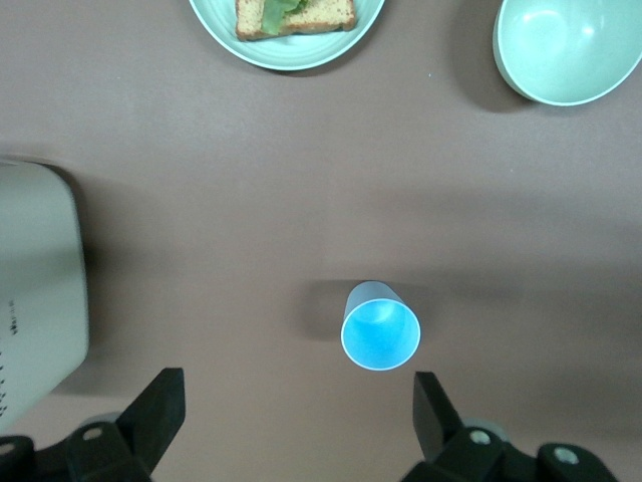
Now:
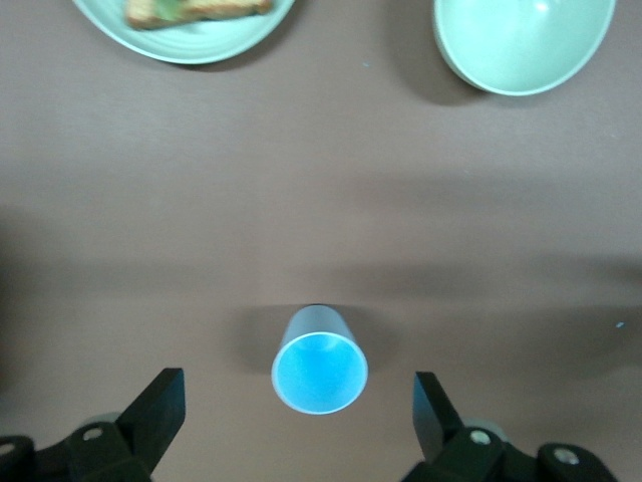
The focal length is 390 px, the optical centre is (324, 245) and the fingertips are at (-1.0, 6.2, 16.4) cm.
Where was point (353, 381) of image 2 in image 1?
[407, 343]
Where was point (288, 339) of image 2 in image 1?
[350, 308]
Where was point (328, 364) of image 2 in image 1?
[384, 329]
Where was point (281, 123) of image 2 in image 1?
[354, 122]
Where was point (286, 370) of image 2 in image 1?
[349, 332]
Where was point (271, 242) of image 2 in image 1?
[338, 225]
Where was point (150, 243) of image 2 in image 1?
[235, 220]
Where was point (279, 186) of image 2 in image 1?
[348, 177]
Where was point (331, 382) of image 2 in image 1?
[388, 344]
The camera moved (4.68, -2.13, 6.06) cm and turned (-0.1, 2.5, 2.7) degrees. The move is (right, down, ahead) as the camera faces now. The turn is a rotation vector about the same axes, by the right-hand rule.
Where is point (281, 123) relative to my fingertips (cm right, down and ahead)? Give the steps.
Same point in image 1: (354, 122)
Lens distortion: small
With the camera's turn undone = (354, 122) rotated by (0.1, -2.5, -2.7) degrees = (331, 121)
Disparity in x = 331 − 281 = 50 px
Pixels from centre = 331 − 324 = 7 px
Depth = (focal length × move right − pixels from centre × move ahead) ÷ disparity = (390 × 4.68 − 7 × 6.06) ÷ 50 = (1825.2 − 42.42) ÷ 50 = 1782.78 ÷ 50 = 35.7 cm
Right of the camera = (x − centre x) × depth ÷ focal length = (281 − 324) × 35.7 ÷ 390 = -3.9 cm
Down from the camera = (y − centre y) × depth ÷ focal length = (123 − 245) × 35.7 ÷ 390 = -11.2 cm
Offset = (right, down, depth) − fingertips = (-3.9, -11.2, 35.7) − (-1.0, 6.2, 16.4) = (-2.9, -17.4, 19.3) cm
Between the fingers? no
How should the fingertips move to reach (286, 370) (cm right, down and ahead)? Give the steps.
Same point in image 1: (349, 332)
Lens distortion: small
With the camera's turn undone = (349, 332) rotated by (0.1, -2.5, -2.7) degrees = (336, 330)
Disparity in x = 336 − 286 = 50 px
Pixels from centre = 336 − 324 = 12 px
Depth = (focal length × move right − pixels from centre × move ahead) ÷ disparity = (390 × 4.68 − 12 × 6.06) ÷ 50 = (1825.2 − 72.72) ÷ 50 = 1752.48 ÷ 50 = 35.0 cm
Right of the camera = (x − centre x) × depth ÷ focal length = (286 − 324) × 35.0 ÷ 390 = -3.4 cm
Down from the camera = (y − centre y) × depth ÷ focal length = (370 − 245) × 35.0 ÷ 390 = 11.2 cm
Offset = (right, down, depth) − fingertips = (-3.4, 11.2, 35.0) − (-1.0, 6.2, 16.4) = (-2.4, 5.0, 18.6) cm
Between the fingers? no
